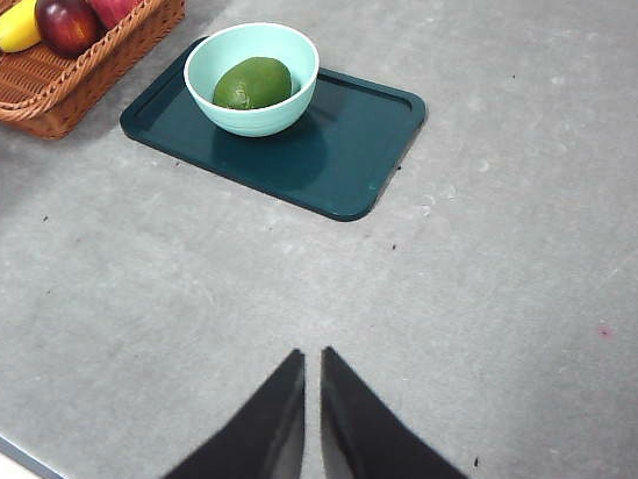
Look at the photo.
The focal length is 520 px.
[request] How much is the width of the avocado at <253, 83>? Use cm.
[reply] roughly 6.7 centimeters
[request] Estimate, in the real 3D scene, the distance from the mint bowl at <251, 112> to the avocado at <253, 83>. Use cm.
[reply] Straight line: 3.8 centimeters.
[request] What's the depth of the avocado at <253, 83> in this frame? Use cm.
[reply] It's roughly 45.5 centimeters from the lens.
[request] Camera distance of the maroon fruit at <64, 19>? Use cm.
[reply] Looks like 52.3 centimeters.
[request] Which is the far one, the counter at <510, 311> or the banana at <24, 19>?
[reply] The farther one is the banana.
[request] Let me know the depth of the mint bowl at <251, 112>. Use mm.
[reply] The depth is 433 millimeters.
